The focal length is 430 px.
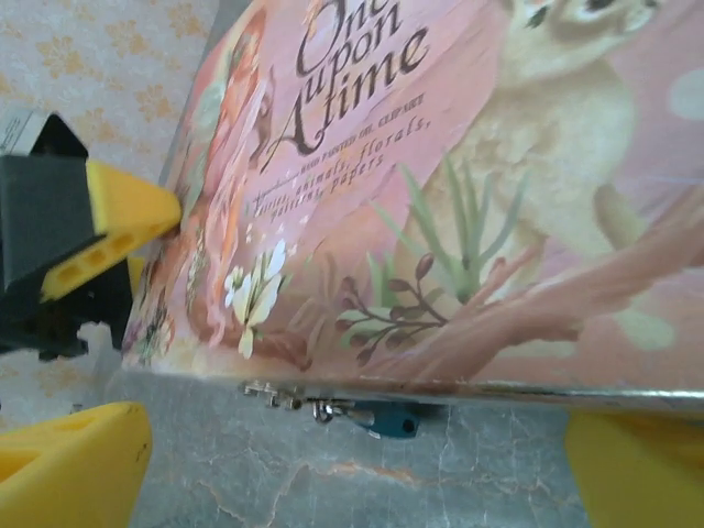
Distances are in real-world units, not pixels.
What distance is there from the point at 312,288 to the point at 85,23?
0.699m

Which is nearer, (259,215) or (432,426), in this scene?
(259,215)

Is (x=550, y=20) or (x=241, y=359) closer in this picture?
(x=550, y=20)

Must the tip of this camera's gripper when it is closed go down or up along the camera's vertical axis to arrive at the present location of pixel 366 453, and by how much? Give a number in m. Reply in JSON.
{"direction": "down", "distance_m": 0.049}

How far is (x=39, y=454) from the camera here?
7.0cm

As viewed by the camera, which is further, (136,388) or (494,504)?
(136,388)

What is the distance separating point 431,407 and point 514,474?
39 mm

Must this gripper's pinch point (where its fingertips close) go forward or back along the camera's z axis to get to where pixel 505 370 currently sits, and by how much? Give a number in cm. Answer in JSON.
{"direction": "back", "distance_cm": 3.2}

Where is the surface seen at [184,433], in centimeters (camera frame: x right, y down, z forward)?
(-13.1, 13.2, 32.5)

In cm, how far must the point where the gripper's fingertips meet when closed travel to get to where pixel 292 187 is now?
6.6

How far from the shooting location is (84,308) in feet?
0.814

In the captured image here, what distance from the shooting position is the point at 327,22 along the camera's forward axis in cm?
13.4

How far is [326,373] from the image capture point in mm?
90

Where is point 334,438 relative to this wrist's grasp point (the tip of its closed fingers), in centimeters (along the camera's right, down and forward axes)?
(-1.1, 4.9, 10.9)

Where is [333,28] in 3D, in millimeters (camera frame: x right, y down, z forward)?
(-7, -70, 129)

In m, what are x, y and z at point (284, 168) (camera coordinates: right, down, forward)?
(-0.022, -0.028, 0.130)

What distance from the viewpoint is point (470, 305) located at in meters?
0.069

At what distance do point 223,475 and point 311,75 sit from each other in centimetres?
24.5

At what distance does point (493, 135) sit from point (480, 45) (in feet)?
0.068

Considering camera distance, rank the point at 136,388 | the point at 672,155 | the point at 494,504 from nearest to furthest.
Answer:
the point at 672,155 < the point at 494,504 < the point at 136,388

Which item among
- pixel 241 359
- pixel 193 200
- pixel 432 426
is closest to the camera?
pixel 241 359

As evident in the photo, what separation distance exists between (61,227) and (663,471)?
192mm

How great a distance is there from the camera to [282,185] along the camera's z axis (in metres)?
0.128

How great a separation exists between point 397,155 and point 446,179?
1.6cm

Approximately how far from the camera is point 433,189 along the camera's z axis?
8.1 cm

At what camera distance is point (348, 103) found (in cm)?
11.2

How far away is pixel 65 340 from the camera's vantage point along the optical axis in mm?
217
